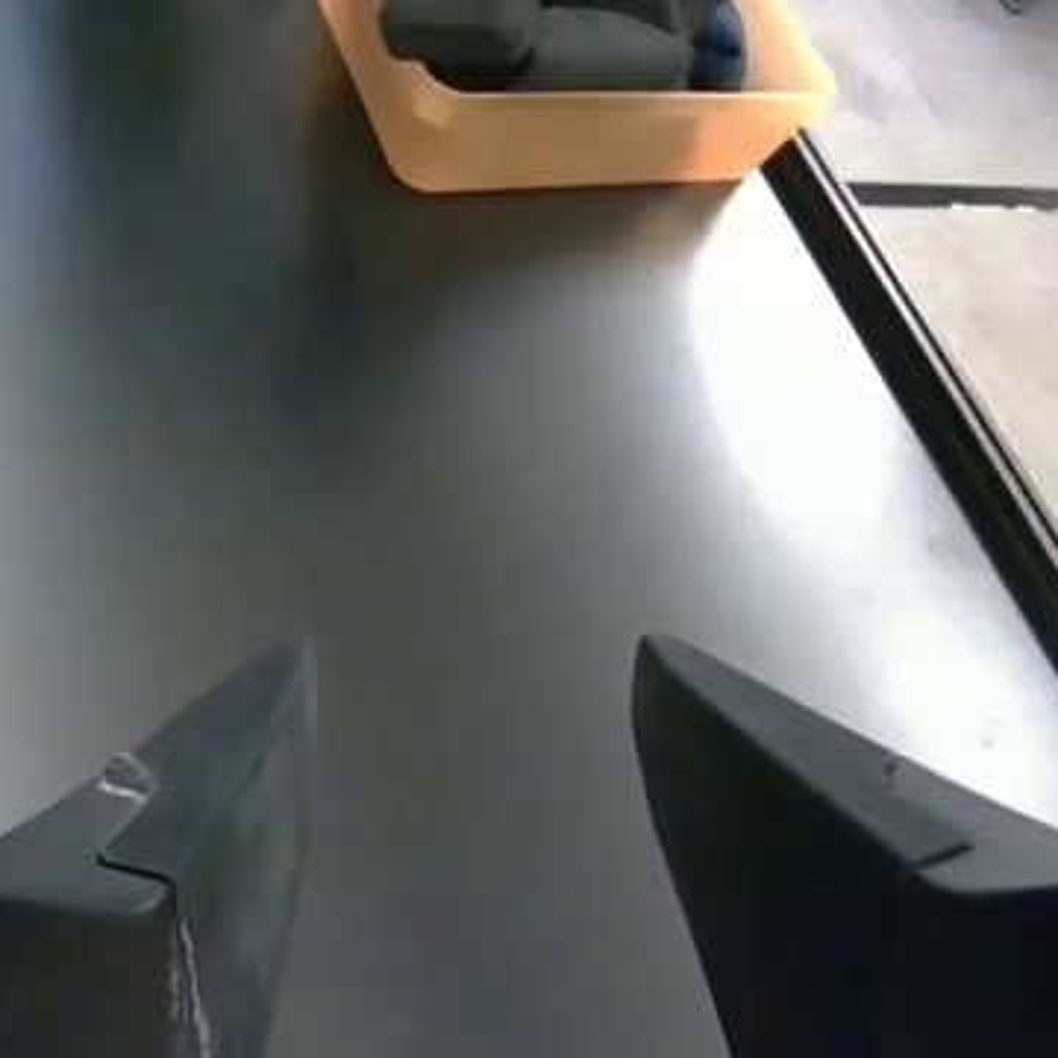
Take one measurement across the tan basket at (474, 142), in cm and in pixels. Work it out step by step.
Real size: about 25.6 cm
Edges: (362, 96), (833, 96)
Size in pixels = 833 - 362 = 471 px
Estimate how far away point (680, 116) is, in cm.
48.5
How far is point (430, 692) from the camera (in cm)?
36.0
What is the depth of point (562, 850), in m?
0.35
